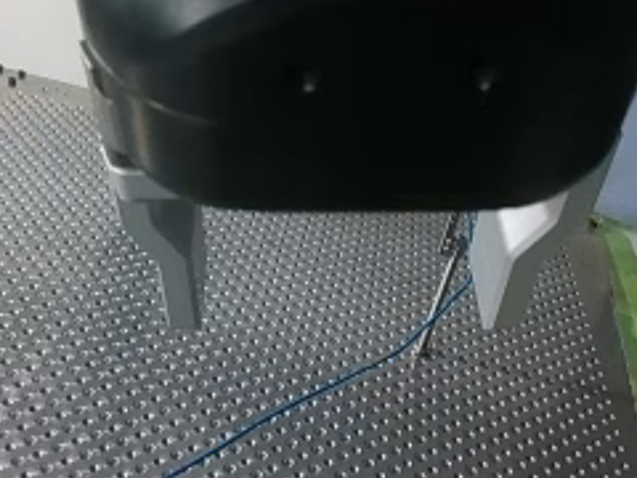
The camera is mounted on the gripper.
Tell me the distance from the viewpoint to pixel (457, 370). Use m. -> Around 0.726 m.
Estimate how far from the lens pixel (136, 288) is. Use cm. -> Around 72.9 cm.
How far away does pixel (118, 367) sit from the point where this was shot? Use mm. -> Around 633 mm.
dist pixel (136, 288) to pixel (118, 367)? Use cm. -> Around 11.2 cm.
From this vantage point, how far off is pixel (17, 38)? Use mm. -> Around 1551 mm.
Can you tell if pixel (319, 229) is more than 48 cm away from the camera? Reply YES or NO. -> YES.
